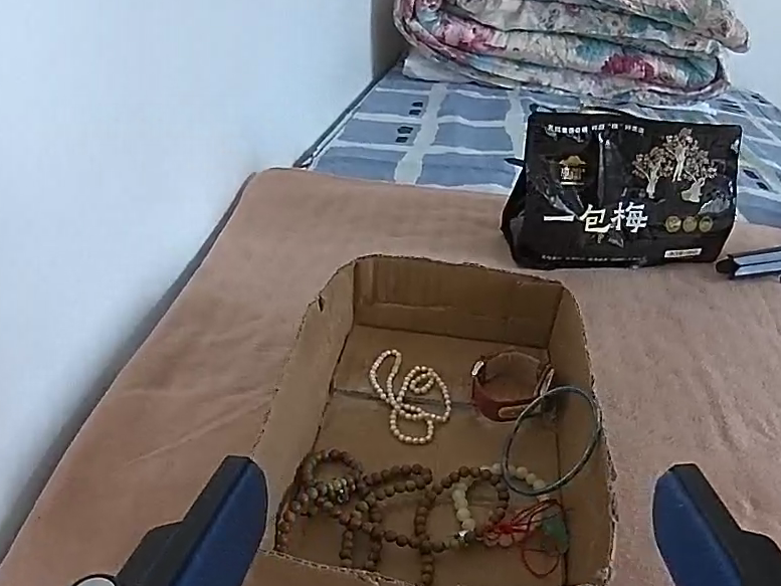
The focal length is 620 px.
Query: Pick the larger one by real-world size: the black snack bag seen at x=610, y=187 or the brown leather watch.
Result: black snack bag
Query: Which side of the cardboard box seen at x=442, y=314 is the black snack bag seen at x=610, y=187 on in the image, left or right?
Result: right
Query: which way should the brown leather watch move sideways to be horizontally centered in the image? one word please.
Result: left
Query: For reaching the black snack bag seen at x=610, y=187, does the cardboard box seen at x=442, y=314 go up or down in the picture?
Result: up
